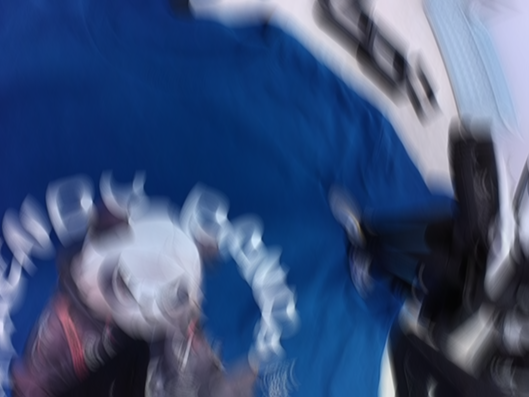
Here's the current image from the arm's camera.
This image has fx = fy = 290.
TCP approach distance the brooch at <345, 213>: 14.4 centimeters.
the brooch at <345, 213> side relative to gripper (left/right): Right.
